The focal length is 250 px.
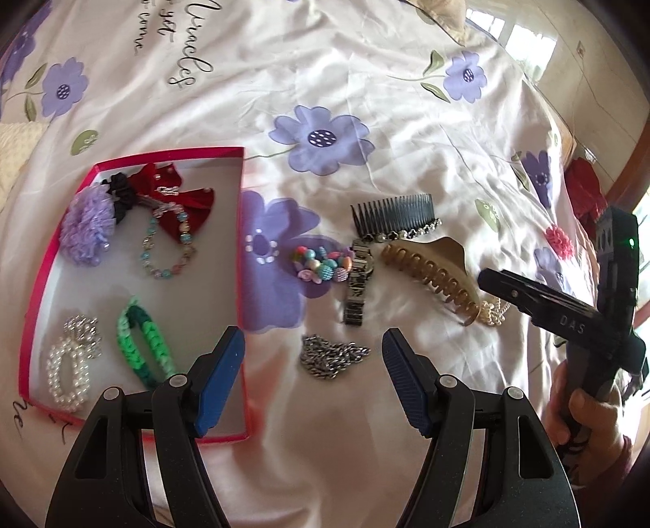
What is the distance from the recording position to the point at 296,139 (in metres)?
0.34

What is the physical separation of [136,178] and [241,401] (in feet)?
0.83

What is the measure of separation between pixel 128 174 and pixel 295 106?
277mm

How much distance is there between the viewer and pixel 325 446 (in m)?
0.14

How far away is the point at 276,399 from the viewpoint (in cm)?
15.5

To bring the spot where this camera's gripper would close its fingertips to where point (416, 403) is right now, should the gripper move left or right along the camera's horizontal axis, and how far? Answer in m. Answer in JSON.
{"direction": "right", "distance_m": 0.034}

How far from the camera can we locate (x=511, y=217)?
13.79 inches

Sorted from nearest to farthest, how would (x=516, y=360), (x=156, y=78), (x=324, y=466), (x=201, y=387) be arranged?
(x=201, y=387)
(x=324, y=466)
(x=516, y=360)
(x=156, y=78)

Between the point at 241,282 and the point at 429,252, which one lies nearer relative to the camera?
the point at 241,282

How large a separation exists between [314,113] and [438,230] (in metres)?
0.27

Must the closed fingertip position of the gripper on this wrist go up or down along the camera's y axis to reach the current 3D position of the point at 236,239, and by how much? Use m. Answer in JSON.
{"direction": "up", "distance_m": 0.060}

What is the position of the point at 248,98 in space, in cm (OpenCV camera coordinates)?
(-10.5, -27.2, 32.5)

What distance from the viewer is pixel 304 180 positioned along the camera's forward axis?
31.0cm

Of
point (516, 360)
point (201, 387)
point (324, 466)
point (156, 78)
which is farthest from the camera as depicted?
point (156, 78)

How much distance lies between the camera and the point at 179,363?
152mm

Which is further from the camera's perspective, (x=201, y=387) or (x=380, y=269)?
(x=380, y=269)

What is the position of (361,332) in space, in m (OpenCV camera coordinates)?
(0.040, 0.054, 0.207)

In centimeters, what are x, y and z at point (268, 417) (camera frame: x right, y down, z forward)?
(-3.0, 9.7, 14.2)

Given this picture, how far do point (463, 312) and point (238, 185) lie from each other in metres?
0.27

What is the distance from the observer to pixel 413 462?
4.88 inches

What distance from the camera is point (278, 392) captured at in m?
0.16

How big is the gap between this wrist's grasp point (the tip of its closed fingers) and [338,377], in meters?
0.07

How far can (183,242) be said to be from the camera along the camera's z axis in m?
0.20

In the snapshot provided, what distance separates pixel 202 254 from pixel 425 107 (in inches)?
21.53

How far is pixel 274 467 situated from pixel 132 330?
13.8cm

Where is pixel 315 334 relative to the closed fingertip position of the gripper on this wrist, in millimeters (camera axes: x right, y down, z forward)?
(2, 21, 75)

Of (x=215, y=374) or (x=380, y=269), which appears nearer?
(x=215, y=374)
